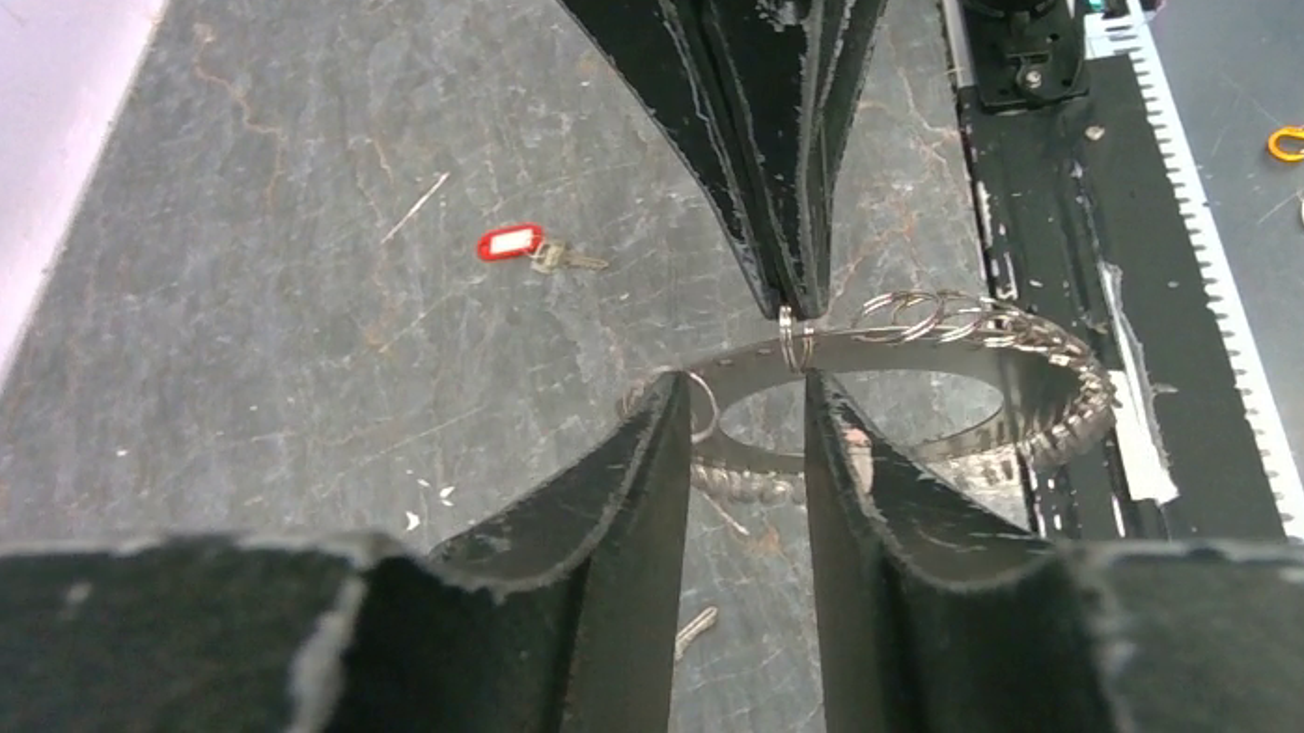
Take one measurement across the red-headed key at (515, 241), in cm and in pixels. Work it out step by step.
Physical size: about 4.7 cm
Opposite edges: (478, 247), (543, 237)
Apparent size = sqrt((543 - 478)^2 + (247 - 237)^2) = 66 px
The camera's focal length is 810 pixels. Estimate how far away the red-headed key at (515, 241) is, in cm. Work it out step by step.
Distance = focal length * physical size / apparent size = 810 * 4.7 / 66 = 57.7 cm
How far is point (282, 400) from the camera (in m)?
0.532
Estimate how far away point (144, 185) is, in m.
0.654
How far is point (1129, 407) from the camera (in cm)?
42.6
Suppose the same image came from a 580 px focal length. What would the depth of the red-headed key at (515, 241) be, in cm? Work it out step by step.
Distance = focal length * physical size / apparent size = 580 * 4.7 / 66 = 41.3 cm
